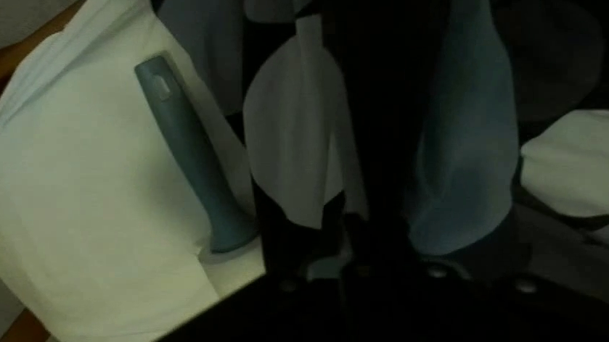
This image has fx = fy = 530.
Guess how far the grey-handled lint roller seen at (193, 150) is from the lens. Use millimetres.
348
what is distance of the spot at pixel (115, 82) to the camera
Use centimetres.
37.4
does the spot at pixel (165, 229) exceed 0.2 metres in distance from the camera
Yes.
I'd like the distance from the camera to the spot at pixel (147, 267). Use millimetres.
409
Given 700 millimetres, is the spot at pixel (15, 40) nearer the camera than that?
No.
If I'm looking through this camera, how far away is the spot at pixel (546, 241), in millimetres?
362
